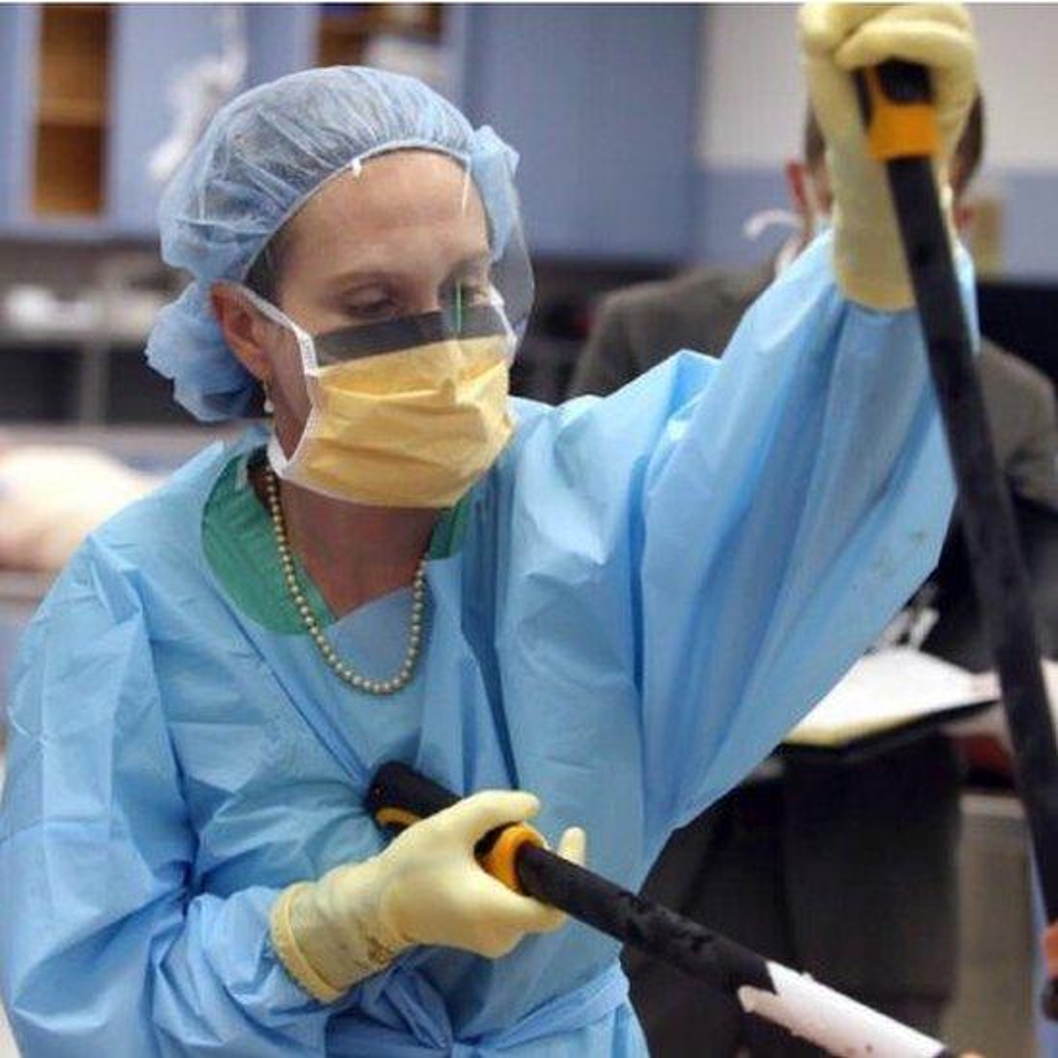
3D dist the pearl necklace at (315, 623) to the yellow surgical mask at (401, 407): 0.17 m
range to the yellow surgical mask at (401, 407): 2.43 m
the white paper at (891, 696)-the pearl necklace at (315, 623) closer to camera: the pearl necklace
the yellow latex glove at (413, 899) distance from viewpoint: 2.26 m
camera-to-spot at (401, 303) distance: 2.41 m
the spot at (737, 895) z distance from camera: 3.38 m
